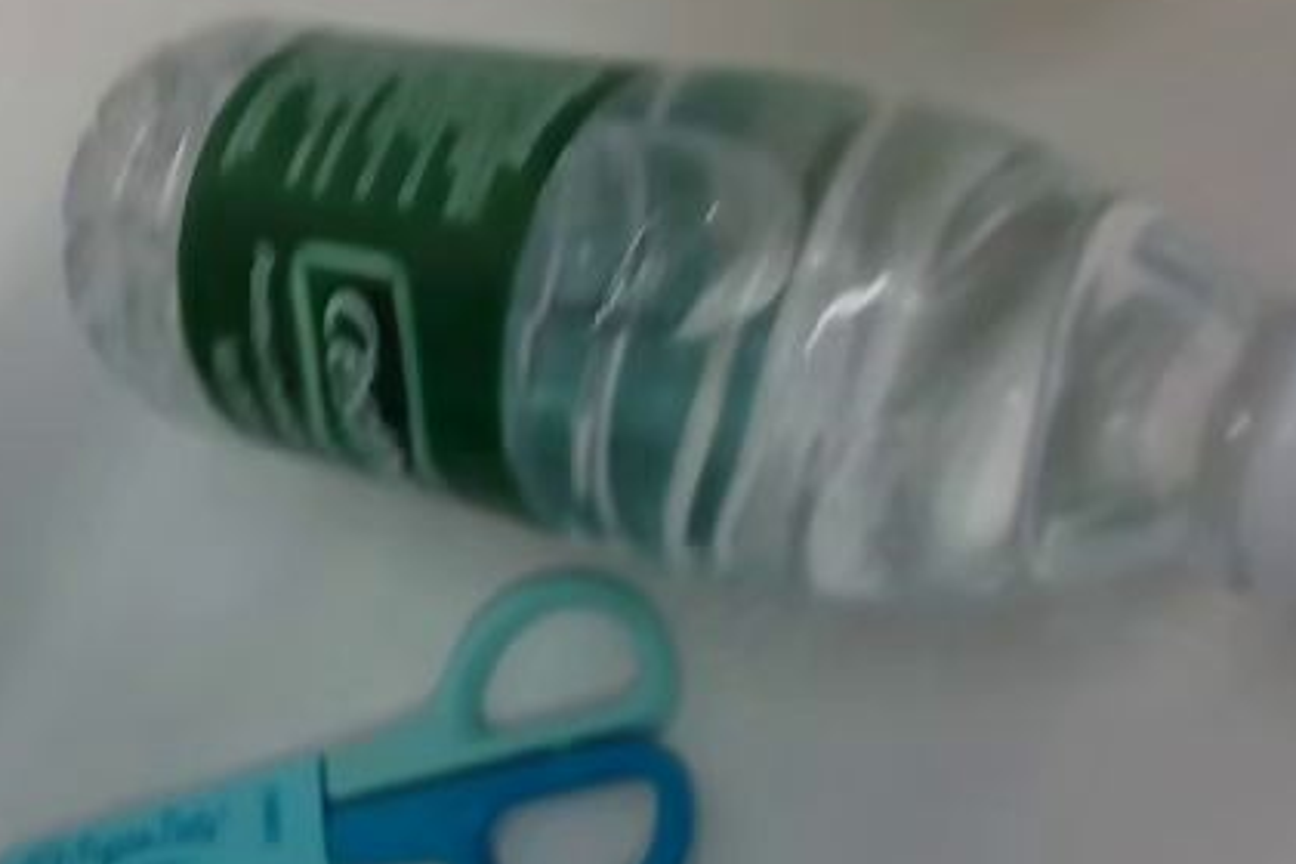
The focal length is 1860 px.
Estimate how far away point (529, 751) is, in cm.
25.7
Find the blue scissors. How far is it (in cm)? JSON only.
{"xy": [374, 819], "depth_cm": 26.4}
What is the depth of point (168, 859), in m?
0.28
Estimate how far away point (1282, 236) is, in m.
0.23
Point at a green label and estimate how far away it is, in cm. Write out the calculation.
Position in the image: (368, 263)
Edge pixels: (323, 451), (434, 46)
Apparent size = sqrt((434 - 323)**2 + (451 - 46)**2) = 420 px
Physical size ~ 5.2 cm
Depth = focal length * physical size / apparent size = 1860 * 5.2 / 420 = 23.0 cm
